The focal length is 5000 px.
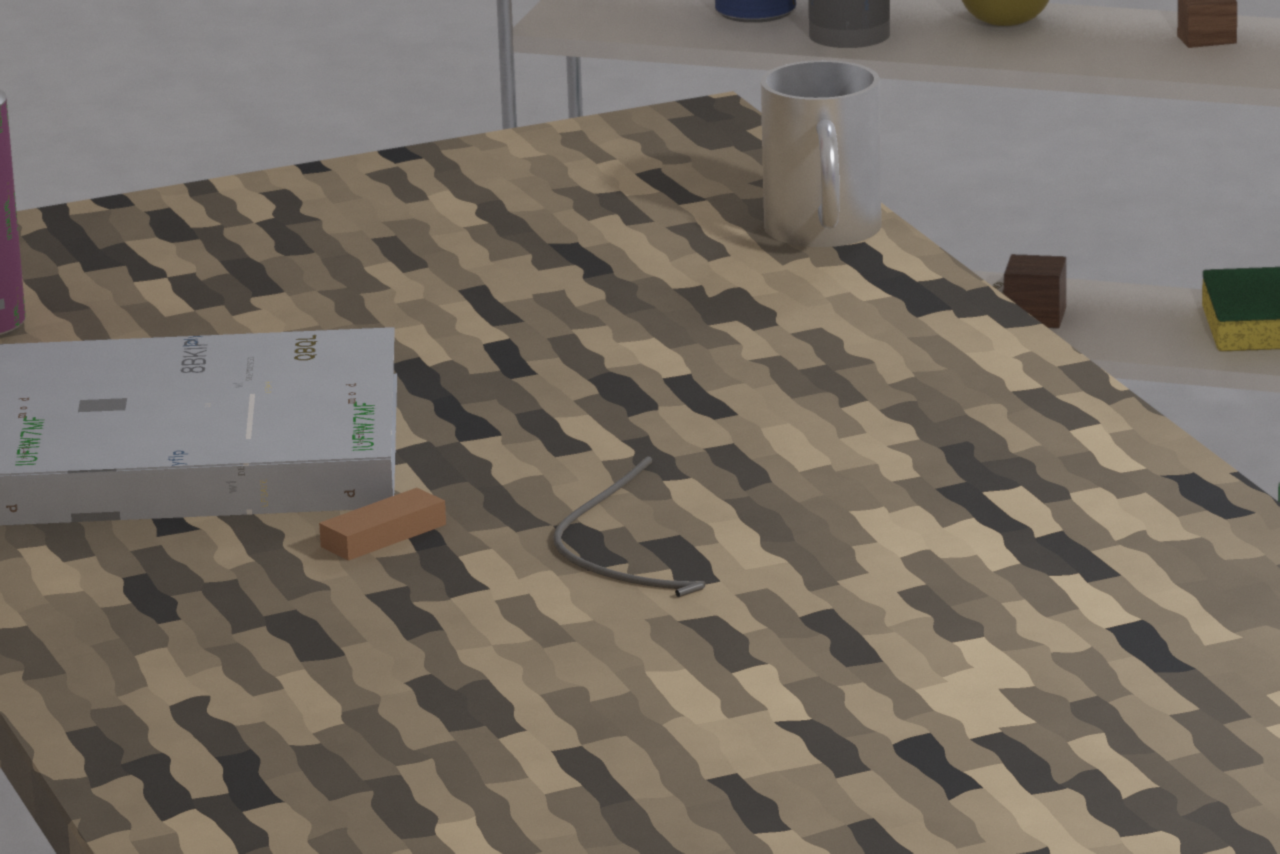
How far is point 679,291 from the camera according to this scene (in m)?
2.709

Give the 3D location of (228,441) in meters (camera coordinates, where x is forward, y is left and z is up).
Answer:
(2.471, 0.203, -0.007)

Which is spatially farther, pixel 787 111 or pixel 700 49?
pixel 700 49

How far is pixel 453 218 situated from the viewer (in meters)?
2.823

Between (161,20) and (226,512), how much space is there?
127.46 inches

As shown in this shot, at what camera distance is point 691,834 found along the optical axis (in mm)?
2133

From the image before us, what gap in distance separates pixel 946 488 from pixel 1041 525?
0.210 ft

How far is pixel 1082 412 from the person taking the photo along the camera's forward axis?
2.538m

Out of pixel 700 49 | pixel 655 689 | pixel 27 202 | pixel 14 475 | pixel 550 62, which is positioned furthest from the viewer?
pixel 550 62

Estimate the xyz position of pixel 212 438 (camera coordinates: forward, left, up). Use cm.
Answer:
(247.5, 21.2, -0.6)

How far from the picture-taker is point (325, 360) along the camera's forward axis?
8.410 ft

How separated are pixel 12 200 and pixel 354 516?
0.351 m

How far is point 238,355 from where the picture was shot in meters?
2.573

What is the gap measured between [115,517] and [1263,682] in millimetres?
580

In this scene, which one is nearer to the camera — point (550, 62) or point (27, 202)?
point (27, 202)

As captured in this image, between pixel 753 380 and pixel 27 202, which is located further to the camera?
pixel 27 202

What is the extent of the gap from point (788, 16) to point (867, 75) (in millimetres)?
1276

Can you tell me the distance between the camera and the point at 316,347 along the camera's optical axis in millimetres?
2580

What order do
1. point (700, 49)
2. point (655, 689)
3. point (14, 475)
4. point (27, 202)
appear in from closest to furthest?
point (655, 689) < point (14, 475) < point (700, 49) < point (27, 202)

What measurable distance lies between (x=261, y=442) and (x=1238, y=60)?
160.7 cm

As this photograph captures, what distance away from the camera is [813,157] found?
8.999 feet

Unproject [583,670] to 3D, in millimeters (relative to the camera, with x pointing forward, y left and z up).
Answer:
(2283, 26, -111)

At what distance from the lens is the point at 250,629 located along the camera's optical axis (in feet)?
7.658
